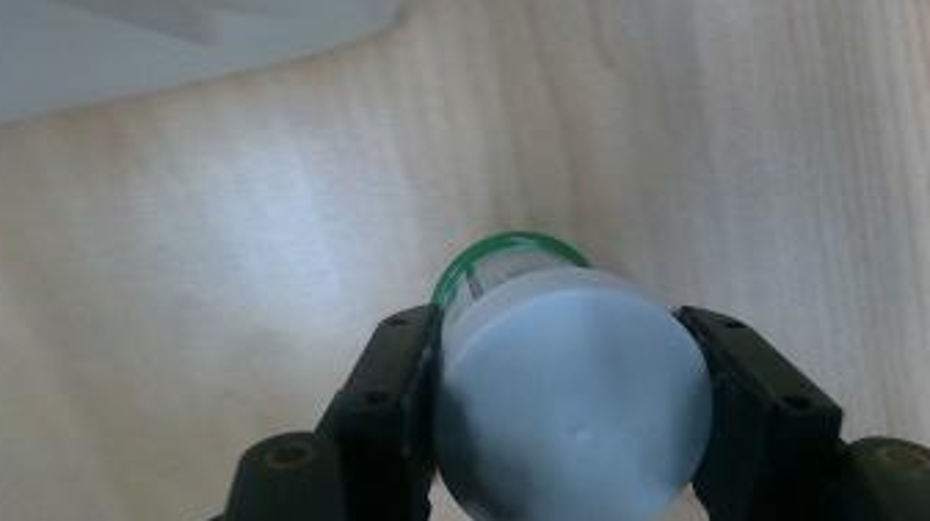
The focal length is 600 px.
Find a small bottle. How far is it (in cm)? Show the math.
Position in the image: (575, 381)
Opposite edges: (437, 390), (710, 390)
Size in pixels = 710 - 437 = 273 px
True size ≈ 3.7 cm
Distance = focal length · true size / size in pixels = 600 · 3.7 / 273 = 8.1 cm
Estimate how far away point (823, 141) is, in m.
0.162
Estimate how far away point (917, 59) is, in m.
0.156
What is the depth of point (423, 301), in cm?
17.3
